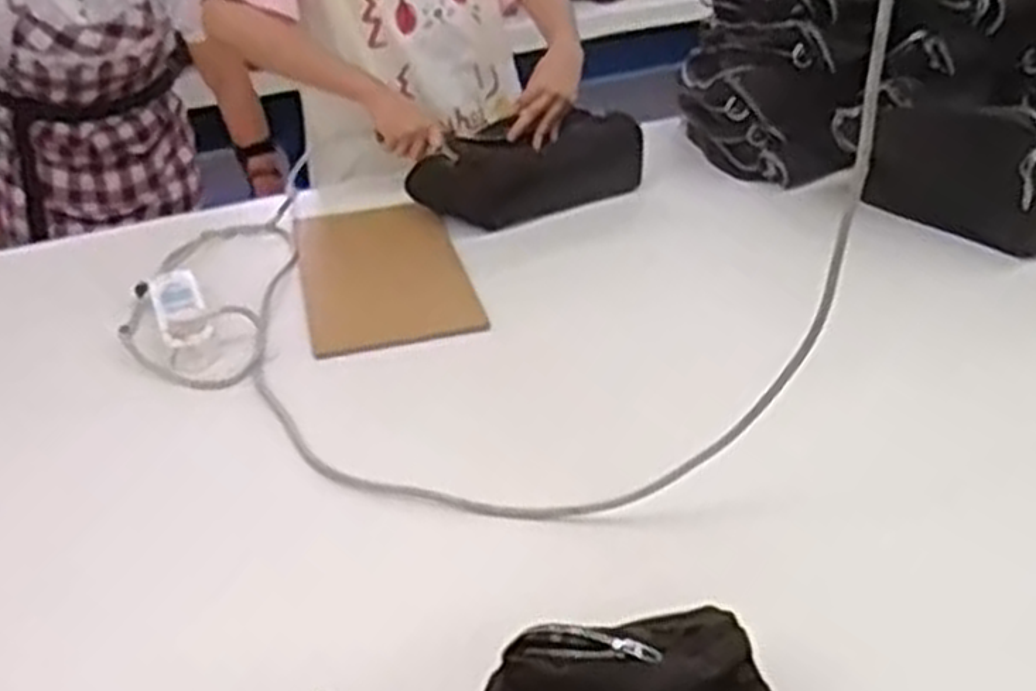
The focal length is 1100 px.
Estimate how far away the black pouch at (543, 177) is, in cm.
145.8
